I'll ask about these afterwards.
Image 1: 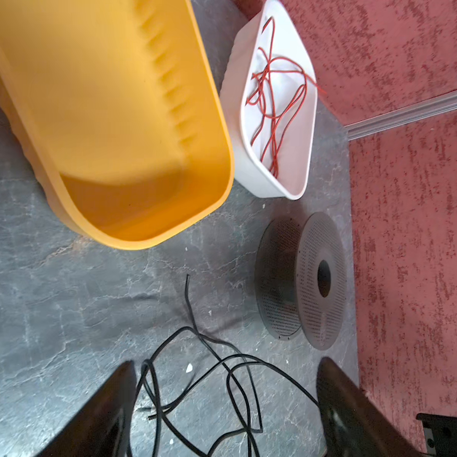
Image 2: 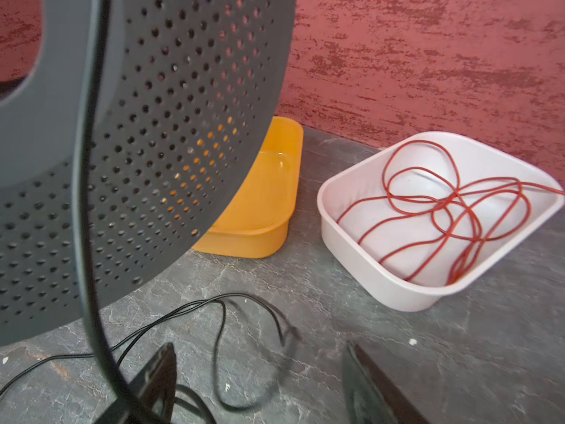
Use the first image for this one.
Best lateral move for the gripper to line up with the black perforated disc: right.
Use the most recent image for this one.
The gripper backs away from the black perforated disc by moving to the right.
